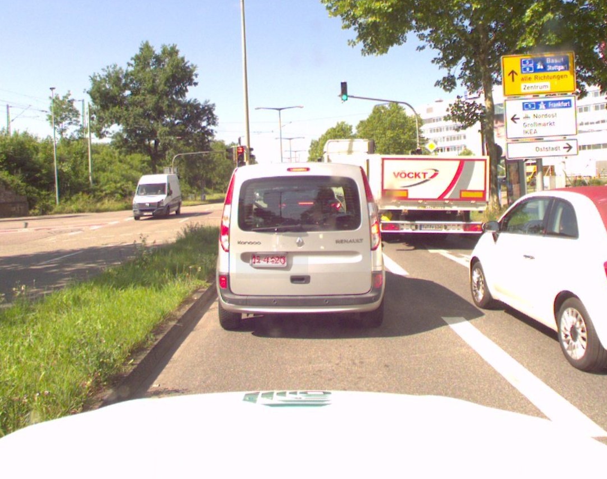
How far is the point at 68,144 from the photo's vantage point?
179 feet

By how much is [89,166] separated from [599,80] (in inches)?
1994

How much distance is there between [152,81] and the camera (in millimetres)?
67898

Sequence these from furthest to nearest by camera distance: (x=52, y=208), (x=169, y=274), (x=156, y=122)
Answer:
(x=156, y=122) > (x=52, y=208) > (x=169, y=274)

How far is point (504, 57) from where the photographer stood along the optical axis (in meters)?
15.3

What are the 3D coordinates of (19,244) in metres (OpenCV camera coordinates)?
(-10.35, 0.17, 19.44)

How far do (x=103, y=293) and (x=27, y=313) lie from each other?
52.8 inches

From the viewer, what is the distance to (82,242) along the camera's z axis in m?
18.5

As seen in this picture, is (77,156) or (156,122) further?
(156,122)

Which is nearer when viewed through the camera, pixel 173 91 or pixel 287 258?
pixel 287 258

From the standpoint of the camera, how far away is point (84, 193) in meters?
47.2

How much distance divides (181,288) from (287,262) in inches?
73.1

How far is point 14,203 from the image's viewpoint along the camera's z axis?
4101 centimetres

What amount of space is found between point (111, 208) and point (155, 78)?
95.7 feet

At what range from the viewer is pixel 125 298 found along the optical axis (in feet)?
20.5

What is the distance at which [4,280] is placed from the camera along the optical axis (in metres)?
10.5

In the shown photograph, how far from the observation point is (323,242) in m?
5.48

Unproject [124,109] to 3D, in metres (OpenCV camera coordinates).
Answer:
(-23.21, -16.47, 67.62)

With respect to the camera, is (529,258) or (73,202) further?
(73,202)

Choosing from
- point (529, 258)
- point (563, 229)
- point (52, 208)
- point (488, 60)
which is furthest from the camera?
point (52, 208)

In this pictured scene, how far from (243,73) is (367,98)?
5.65 meters

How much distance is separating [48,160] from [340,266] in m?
49.0

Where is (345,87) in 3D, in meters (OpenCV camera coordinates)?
(1.77, -6.60, 23.53)
